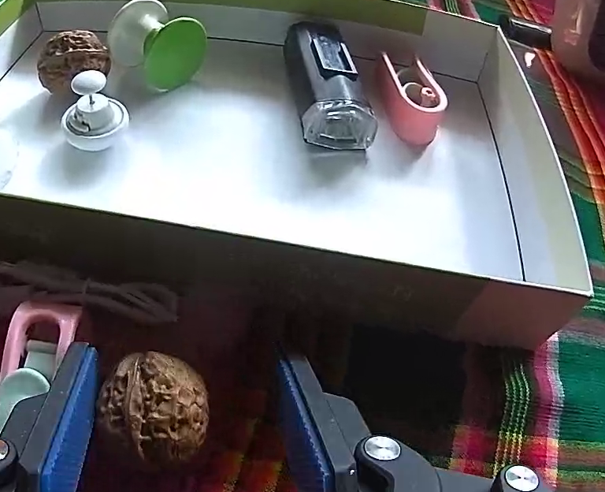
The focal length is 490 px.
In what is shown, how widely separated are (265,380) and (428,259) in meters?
0.07

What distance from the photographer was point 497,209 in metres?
0.18

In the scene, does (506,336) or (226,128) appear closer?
(506,336)

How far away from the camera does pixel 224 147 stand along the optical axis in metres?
0.18

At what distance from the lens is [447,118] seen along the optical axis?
209 millimetres

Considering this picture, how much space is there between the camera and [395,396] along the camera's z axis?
0.13 metres

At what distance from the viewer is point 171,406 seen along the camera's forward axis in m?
0.10

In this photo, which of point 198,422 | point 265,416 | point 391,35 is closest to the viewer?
point 198,422

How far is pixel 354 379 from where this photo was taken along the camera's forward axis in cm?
13.5

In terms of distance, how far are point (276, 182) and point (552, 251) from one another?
10.1 centimetres

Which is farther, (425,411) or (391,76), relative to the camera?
(391,76)

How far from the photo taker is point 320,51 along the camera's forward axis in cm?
18.6

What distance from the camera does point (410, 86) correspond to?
199mm

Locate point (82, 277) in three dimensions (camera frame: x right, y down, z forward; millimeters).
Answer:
(-63, 10, 130)

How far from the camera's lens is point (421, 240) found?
0.551ft

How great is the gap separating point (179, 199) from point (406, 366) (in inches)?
3.69

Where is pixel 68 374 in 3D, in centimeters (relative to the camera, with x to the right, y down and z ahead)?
(-5.0, 2.9, 9.3)

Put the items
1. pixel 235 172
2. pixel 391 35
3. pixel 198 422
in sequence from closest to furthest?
pixel 198 422 → pixel 235 172 → pixel 391 35

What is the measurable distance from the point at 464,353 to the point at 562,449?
4.8cm

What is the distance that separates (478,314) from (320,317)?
0.05 meters

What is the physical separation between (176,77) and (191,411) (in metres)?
0.15

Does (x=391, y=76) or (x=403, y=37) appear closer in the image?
(x=391, y=76)

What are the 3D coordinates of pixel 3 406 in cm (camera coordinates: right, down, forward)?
(-6.7, 3.9, 9.2)
